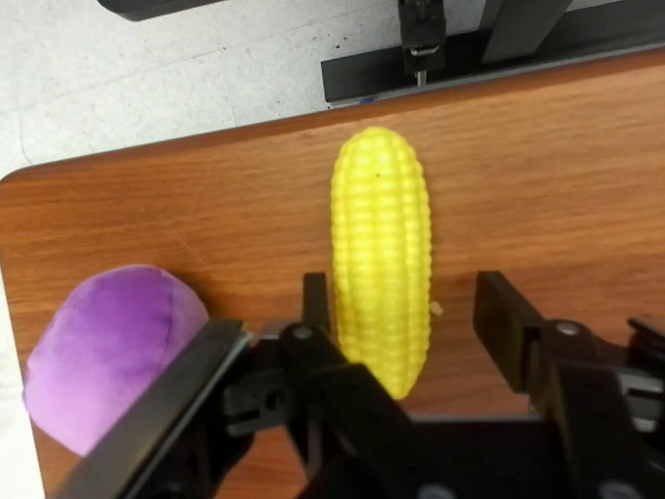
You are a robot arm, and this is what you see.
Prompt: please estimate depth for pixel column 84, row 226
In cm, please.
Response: 22.9 centimeters

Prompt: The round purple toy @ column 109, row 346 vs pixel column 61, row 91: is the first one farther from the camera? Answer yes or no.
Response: no

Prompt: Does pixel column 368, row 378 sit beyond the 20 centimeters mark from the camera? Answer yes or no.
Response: no

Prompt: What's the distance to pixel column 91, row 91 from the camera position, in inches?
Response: 40.7 inches

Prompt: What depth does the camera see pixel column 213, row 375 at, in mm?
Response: 105 millimeters

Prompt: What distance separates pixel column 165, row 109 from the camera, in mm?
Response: 1008 millimeters

